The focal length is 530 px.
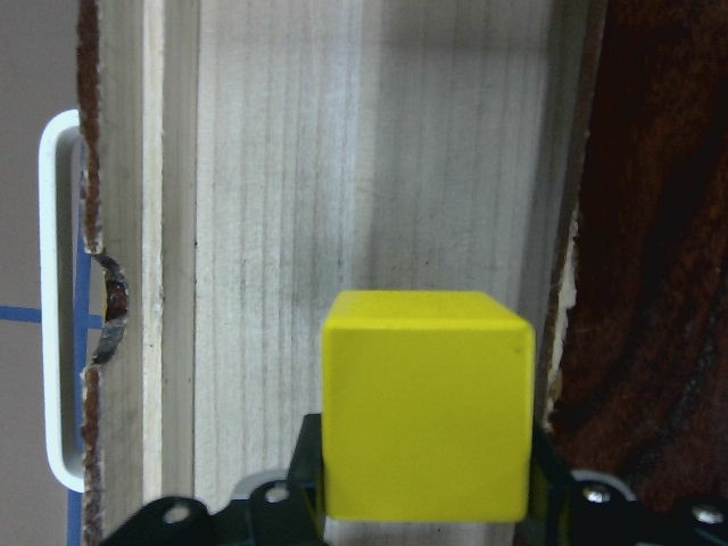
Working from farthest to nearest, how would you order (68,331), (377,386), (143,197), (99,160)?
1. (68,331)
2. (143,197)
3. (99,160)
4. (377,386)

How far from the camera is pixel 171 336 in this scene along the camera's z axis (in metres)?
0.239

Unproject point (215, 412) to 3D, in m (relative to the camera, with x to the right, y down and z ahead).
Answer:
(-0.080, 0.071, 0.269)

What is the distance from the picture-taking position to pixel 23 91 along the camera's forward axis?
0.352m

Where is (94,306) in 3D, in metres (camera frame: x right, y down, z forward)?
(-0.196, 0.024, 0.374)

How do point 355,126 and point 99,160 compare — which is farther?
point 355,126

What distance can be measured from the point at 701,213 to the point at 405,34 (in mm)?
148

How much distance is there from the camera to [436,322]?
128 millimetres

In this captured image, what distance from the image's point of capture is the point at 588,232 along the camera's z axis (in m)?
0.170

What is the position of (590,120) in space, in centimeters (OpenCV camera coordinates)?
(6.8, -4.8, 16.7)

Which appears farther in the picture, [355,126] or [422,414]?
[355,126]

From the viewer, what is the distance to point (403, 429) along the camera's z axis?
127mm

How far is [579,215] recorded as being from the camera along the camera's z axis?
0.170m

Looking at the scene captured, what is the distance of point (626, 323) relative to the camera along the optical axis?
6.86 inches

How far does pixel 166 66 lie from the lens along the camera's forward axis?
218 mm

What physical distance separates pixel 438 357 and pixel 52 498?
0.397 meters

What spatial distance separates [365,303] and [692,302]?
10.9cm

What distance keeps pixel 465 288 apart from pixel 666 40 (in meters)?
0.134

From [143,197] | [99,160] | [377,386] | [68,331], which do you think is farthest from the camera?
[68,331]

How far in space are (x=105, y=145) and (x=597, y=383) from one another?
189mm

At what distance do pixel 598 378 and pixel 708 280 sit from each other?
4.8cm

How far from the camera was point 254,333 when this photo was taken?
0.264 m

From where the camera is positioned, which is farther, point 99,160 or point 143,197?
point 143,197
